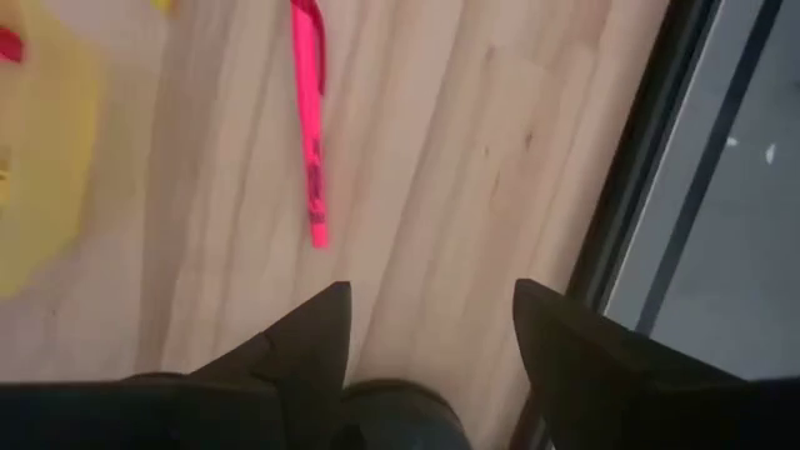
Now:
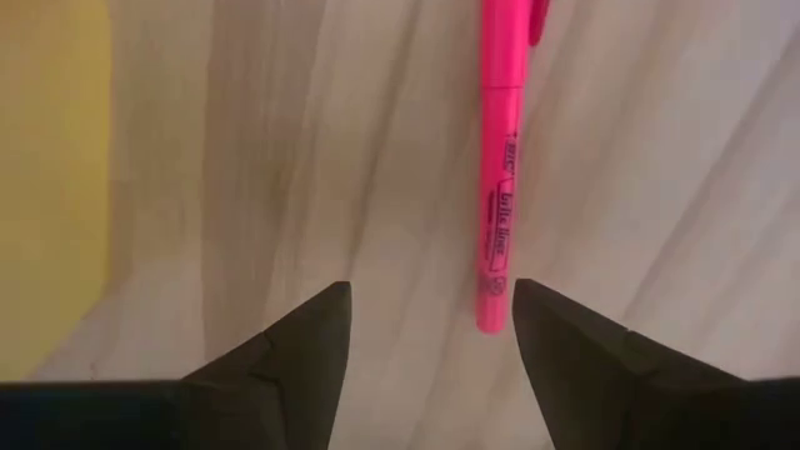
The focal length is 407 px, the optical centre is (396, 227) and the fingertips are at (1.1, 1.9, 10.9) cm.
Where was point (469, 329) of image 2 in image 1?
[309, 247]
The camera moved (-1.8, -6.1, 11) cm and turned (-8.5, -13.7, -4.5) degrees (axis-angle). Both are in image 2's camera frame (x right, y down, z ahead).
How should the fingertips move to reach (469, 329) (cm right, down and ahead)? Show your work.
Same point in image 1: (309, 247)
Lens distortion: small
Without the rotation = (309, 247) rotated by (8.5, 13.7, 4.5) degrees = (409, 183)
Parallax in y = 183 - 329 = -146 px
Pixels from centre = 183 - 227 = -44 px
Depth = (focal length * move down - pixels from centre * move ahead) / parallax = (407 * (-6.1) - (-44) * 11) / (-146) = (-2482.7 - (-484)) / (-146) = -1998.7 / (-146) = 13.7 cm
Right of the camera = (x - centre x) * depth / focal length = (469 - 396) * 13.7 / 407 = 2.5 cm
Down from the camera = (y - centre y) * depth / focal length = (329 - 227) * 13.7 / 407 = 3.4 cm
Offset = (right, down, depth) - fingertips = (2.5, 3.4, 13.7) - (1.1, 1.9, 10.9) = (1.4, 1.5, 2.8) cm
Is that point where the fingertips would close? no
